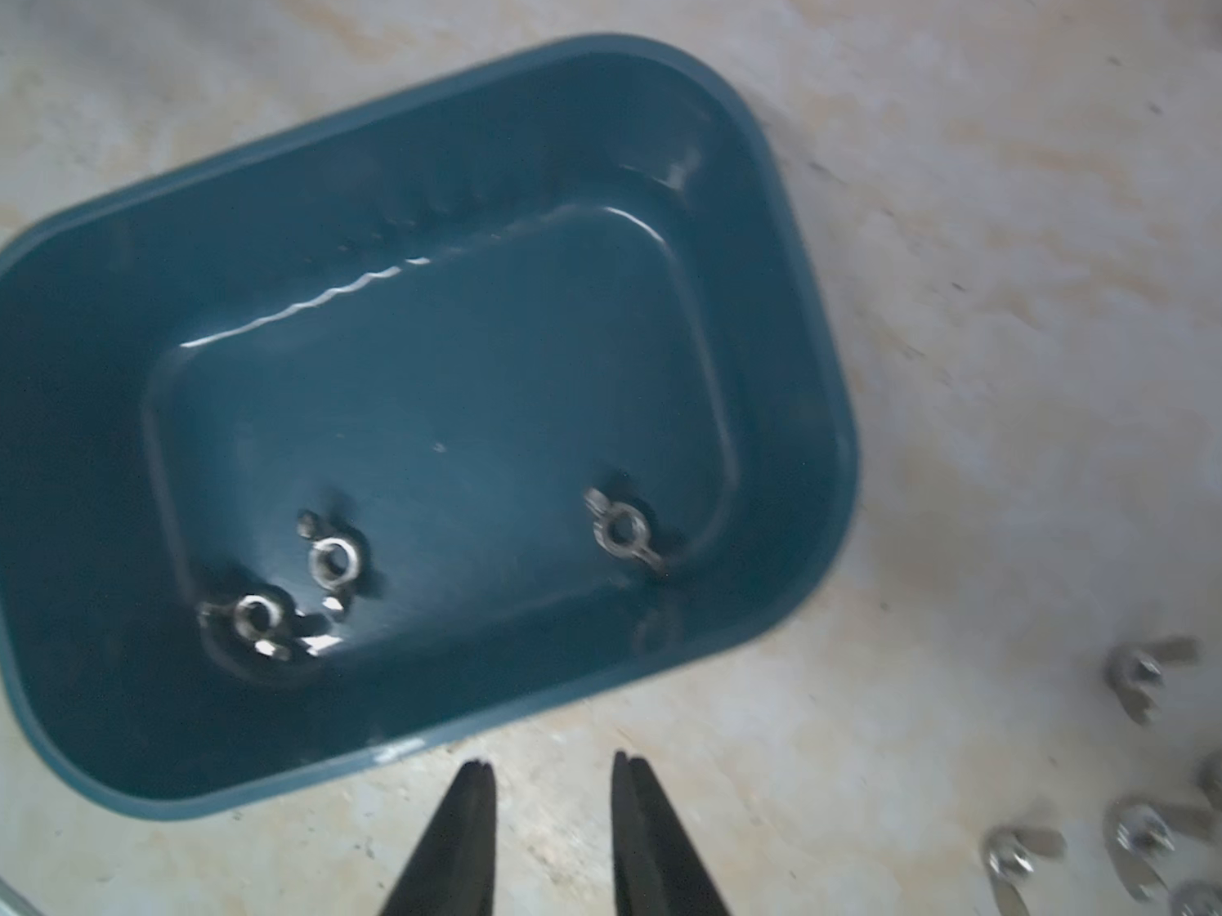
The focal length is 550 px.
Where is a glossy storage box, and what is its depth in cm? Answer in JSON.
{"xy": [465, 305], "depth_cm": 21.6}
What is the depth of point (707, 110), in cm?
16.6
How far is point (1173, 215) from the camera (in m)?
0.207
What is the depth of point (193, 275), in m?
0.196
